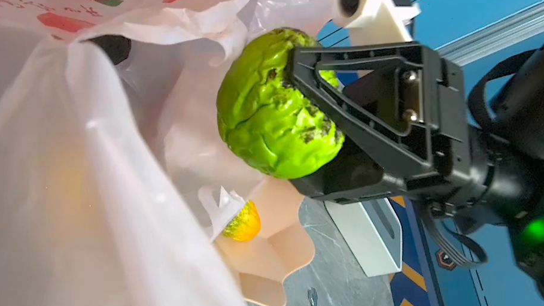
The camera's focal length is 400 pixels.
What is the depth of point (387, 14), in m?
0.262
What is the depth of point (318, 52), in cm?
19.7
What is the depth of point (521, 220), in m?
0.256
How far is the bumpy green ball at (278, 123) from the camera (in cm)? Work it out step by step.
Actual size ≈ 7.0 cm
Opposite edges: (255, 39), (294, 178)
Apparent size = √((294 − 255)² + (178 − 39)²) = 144 px
Depth = focal length × actual size ÷ apparent size = 400 × 7.0 ÷ 144 = 19.4 cm
